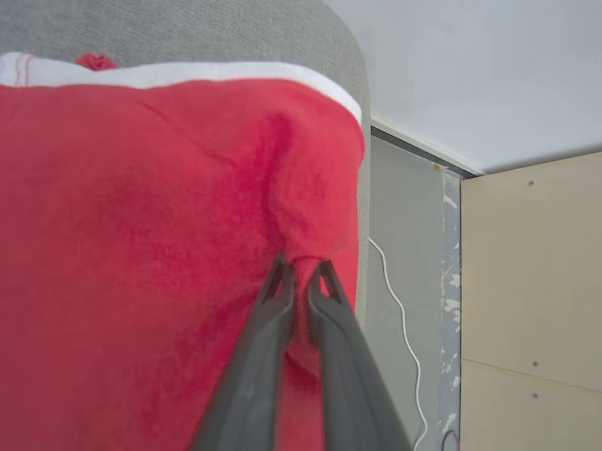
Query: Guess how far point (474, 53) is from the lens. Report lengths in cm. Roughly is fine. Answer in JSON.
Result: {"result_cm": 51}
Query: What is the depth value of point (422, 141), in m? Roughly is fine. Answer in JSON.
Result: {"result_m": 0.79}
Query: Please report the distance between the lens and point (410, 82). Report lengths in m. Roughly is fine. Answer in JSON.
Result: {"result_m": 0.59}
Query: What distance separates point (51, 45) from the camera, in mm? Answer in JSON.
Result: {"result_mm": 176}
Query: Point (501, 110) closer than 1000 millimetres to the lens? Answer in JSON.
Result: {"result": true}
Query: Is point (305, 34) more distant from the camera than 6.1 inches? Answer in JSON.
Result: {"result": true}
